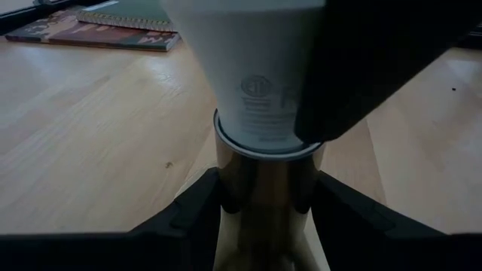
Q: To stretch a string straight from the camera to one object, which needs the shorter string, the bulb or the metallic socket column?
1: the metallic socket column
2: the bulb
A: 2
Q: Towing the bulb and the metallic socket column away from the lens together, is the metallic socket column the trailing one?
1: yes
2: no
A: 2
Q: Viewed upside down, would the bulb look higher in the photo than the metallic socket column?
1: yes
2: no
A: 2
